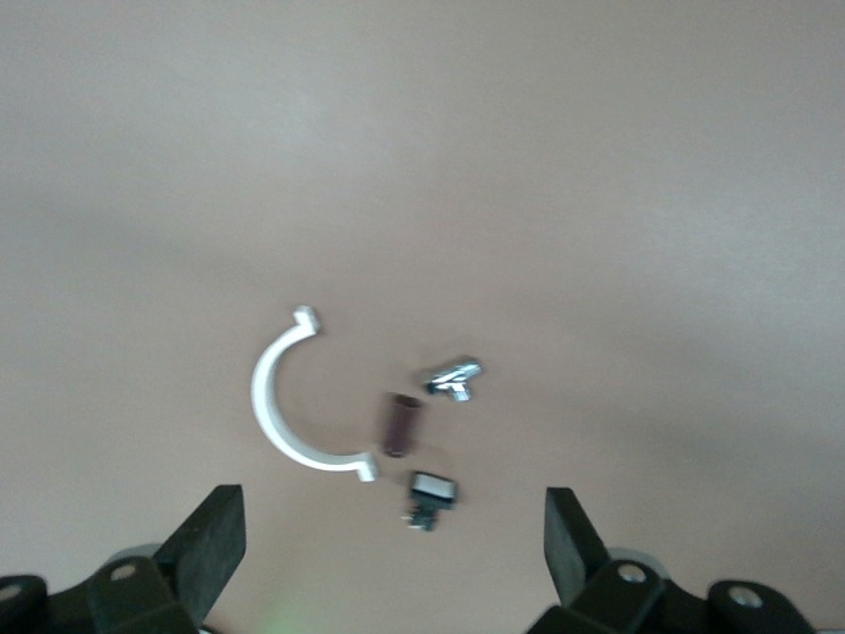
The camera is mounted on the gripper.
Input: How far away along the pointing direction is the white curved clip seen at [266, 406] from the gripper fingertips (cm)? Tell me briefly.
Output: Looks like 38.2 centimeters.
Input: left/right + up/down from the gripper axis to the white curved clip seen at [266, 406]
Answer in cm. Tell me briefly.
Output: The gripper should go 16.3 centimeters left and 6.1 centimeters down.
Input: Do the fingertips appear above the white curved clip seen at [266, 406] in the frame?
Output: No.
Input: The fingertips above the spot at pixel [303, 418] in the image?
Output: No.
